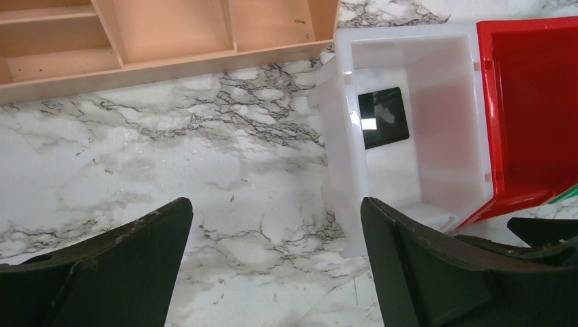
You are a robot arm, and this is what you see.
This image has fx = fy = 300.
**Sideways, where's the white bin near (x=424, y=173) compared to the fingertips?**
About 5.7in to the right, I think.

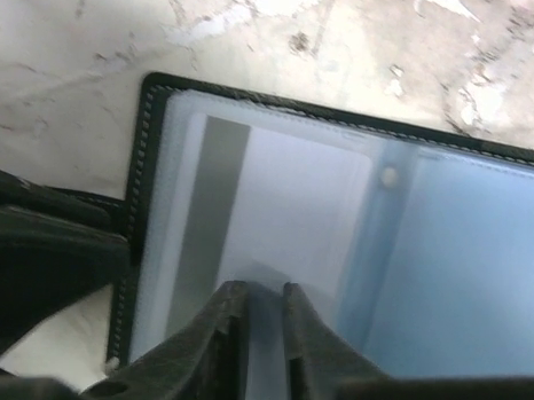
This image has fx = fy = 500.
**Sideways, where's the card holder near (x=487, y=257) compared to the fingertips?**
About 2.6in to the right, I think.

